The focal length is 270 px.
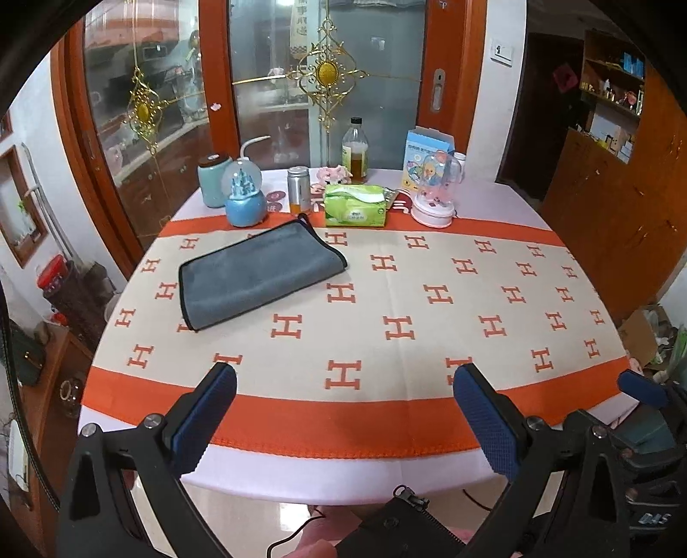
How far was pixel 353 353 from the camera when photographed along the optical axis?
373mm

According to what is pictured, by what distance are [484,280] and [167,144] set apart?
1.142 metres

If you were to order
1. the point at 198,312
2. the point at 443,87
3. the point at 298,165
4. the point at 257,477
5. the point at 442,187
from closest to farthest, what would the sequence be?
1. the point at 257,477
2. the point at 198,312
3. the point at 442,187
4. the point at 443,87
5. the point at 298,165

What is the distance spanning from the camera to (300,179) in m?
0.559

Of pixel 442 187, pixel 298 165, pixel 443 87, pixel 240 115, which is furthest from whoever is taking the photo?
pixel 298 165

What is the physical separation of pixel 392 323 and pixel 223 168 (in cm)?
56.5

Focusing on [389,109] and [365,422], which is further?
[389,109]

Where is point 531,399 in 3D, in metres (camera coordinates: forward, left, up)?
(0.307, -0.297, -0.184)

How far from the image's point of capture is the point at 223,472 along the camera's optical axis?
0.240m

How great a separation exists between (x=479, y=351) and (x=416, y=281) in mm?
173

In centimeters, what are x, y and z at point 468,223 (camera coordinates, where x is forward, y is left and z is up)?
(62.8, -32.4, 14.8)

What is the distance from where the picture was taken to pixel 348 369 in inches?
13.98

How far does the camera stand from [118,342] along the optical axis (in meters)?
0.354

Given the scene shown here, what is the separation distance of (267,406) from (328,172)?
0.555m

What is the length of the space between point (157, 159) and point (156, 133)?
0.399ft

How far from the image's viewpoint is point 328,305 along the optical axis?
43.4cm

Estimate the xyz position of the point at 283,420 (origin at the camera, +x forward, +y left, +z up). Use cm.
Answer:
(29.9, 7.8, -18.1)

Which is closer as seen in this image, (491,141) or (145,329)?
(145,329)

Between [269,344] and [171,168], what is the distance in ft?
3.077

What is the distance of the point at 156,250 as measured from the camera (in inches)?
21.18

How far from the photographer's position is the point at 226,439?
272 mm

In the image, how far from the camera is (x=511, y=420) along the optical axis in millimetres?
66

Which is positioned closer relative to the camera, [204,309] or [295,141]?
[204,309]
